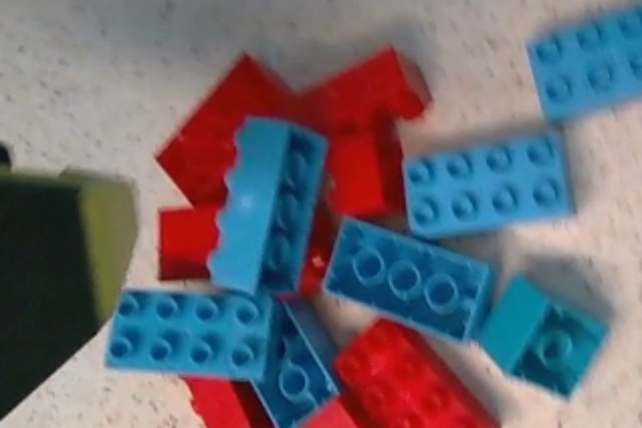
[request] If the light blue studded brick at pixel 509,182's image x-coordinate (increasing rightward) were mistakenly reported using the light blue lego at pixel 640,51's, would the value be too large or too small?
[reply] too large
[request] If the arms must not cross, with one working from the image's left and the other from its right, which object goes to the right arm, the light blue studded brick at pixel 509,182 or the light blue lego at pixel 640,51?
[reply] the light blue lego
